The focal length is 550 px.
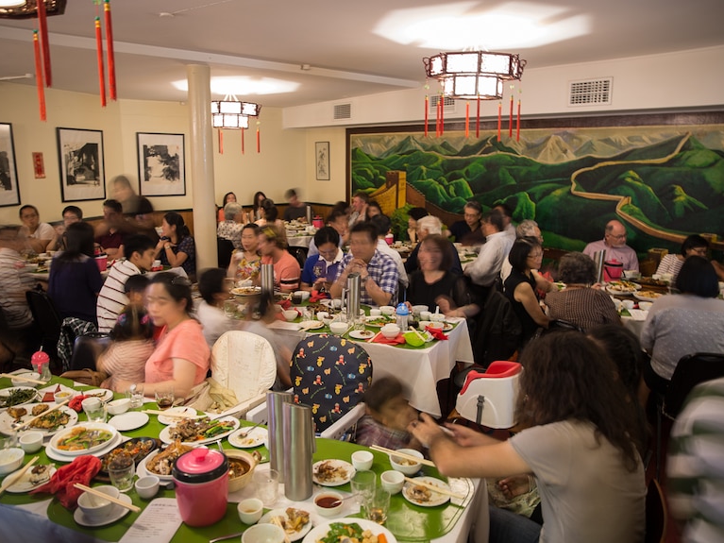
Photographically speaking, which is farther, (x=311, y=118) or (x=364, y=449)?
(x=311, y=118)

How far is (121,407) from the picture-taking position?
258 centimetres

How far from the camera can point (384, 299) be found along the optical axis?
467cm

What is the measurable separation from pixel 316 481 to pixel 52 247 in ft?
21.5

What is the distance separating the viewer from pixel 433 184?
30.5ft

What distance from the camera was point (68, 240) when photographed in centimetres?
469

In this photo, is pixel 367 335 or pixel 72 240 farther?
pixel 72 240

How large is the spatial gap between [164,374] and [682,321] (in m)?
3.25

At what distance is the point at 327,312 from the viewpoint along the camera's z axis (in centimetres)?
445

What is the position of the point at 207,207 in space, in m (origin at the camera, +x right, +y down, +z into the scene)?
(-1.88, -0.78, 6.70)

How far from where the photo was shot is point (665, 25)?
449 cm

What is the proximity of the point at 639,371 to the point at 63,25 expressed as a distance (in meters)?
5.18

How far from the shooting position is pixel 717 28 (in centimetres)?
465

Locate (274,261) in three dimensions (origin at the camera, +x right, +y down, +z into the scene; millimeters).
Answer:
(-825, -98, 5159)

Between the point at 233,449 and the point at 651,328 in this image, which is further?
the point at 651,328

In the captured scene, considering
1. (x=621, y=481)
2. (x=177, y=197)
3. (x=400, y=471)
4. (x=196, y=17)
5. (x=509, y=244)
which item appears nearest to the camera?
(x=621, y=481)

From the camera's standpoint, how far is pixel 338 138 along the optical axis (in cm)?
1149

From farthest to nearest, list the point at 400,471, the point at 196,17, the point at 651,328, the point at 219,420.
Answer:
the point at 196,17, the point at 651,328, the point at 219,420, the point at 400,471

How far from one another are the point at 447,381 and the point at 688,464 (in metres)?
3.16

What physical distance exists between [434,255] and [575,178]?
3878 millimetres

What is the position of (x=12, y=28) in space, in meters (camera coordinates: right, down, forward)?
(-3.10, -2.15, 4.91)

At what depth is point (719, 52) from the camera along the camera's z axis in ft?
17.7

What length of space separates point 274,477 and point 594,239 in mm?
6436
